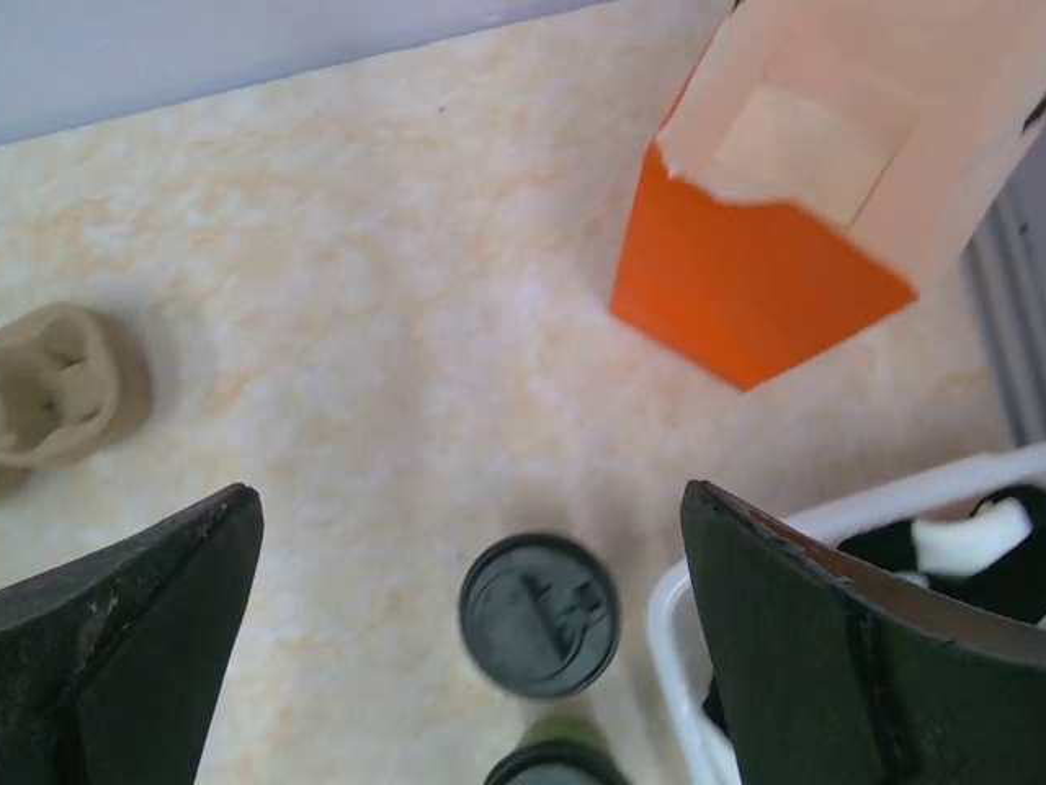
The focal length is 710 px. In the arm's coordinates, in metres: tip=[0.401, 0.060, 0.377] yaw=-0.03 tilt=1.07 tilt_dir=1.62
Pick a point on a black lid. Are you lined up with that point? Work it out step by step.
Black lid: at (538, 597)
Where the gripper would land if it went straight down: (552, 523)
Error right in the image: about -0.002 m
Error up in the image: about -0.041 m
Image right, in the arm's axes = (cos(yaw), sin(yaw)) = (cos(-0.03), sin(-0.03)) = (1.000, -0.030)
Image up, in the arm's axes = (-sin(yaw), cos(yaw)) = (0.030, 1.000)
Move = error right * image right + error up * image up = -0.002 * (1.000, -0.030) + (-0.041) * (0.030, 1.000) = (-0.003, -0.041) m
Target = tip + move = (0.401, 0.060) + (-0.003, -0.041) = (0.398, 0.019) m
Length of the move = sqrt((-0.003)^2 + (-0.041)^2) = 0.041 m
Lined up (within 0.02 m)? 0.041 >= 0.02, so no
